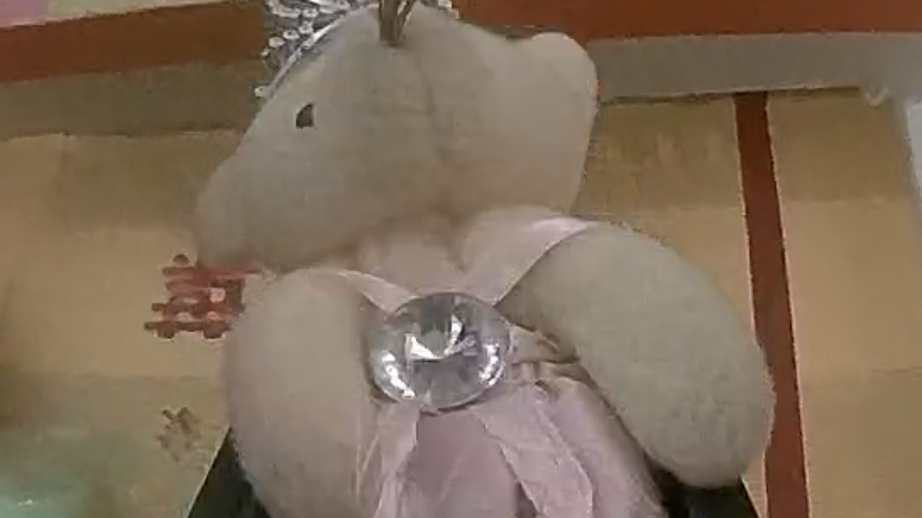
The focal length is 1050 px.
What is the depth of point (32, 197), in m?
0.216
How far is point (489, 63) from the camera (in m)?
0.129
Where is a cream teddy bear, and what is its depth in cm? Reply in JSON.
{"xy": [474, 378], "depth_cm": 10.6}
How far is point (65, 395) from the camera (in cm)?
18.3
